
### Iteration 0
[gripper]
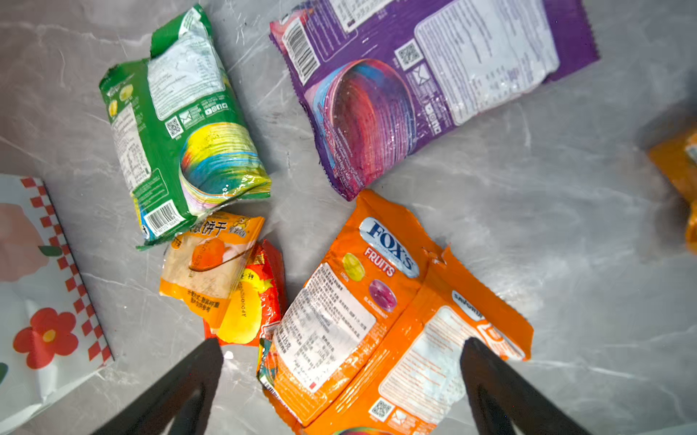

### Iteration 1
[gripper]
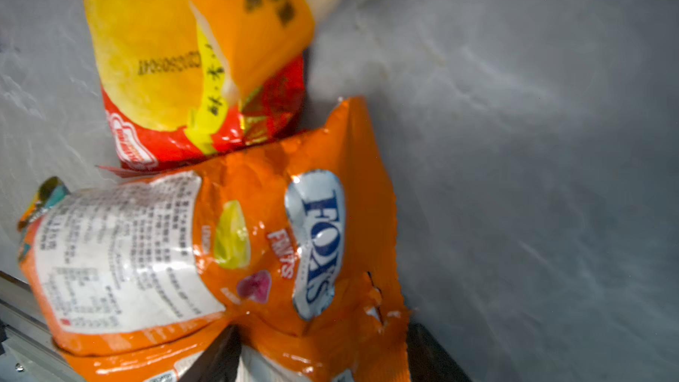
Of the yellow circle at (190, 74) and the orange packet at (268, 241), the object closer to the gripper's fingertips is the orange packet.
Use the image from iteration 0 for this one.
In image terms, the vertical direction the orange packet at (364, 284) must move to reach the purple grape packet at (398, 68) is up.
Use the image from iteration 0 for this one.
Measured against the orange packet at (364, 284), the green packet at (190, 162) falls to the left in the image.
